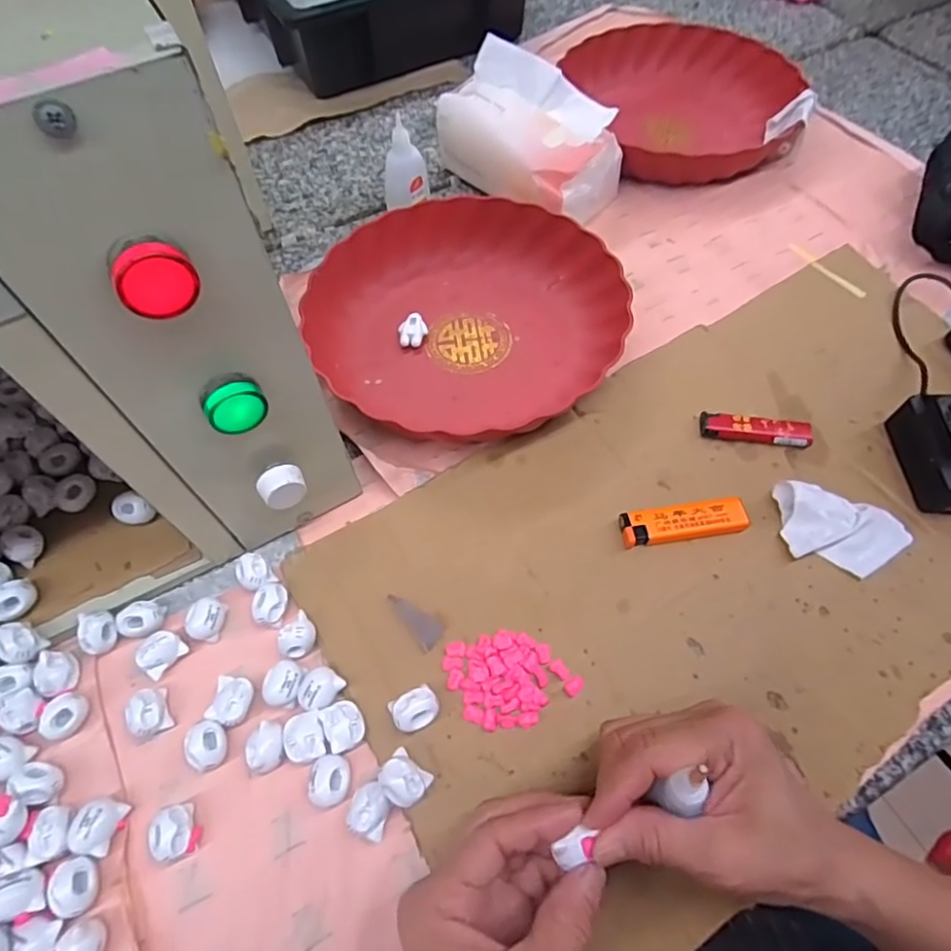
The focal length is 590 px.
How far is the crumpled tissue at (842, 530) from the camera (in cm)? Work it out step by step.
Endpoints: (772, 494), (911, 544)
Physical size: about 9.4 cm
Apparent size = sqrt((911 - 772)^2 + (544 - 494)^2) = 148 px
Distance from the camera = focal length * physical size / apparent size = 590 * 9.4 / 148 = 37.5 cm
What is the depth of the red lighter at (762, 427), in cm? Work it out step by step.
Endpoints: (699, 424), (813, 436)
Physical size: about 8.1 cm
Apparent size = sqrt((813 - 699)^2 + (436 - 424)^2) = 115 px
Distance from the camera = focal length * physical size / apparent size = 590 * 8.1 / 115 = 41.6 cm
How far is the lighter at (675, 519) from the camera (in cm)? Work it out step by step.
Endpoints: (620, 531), (746, 513)
Physical size: about 8.3 cm
Apparent size = sqrt((746 - 620)^2 + (531 - 513)^2) = 127 px
Distance from the camera = focal length * physical size / apparent size = 590 * 8.3 / 127 = 38.6 cm
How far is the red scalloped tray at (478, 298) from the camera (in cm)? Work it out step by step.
Endpoints: (299, 316), (633, 316)
Physical size: about 26.3 cm
Apparent size = 633 - 299 = 334 px
Distance from the camera = focal length * physical size / apparent size = 590 * 26.3 / 334 = 46.5 cm
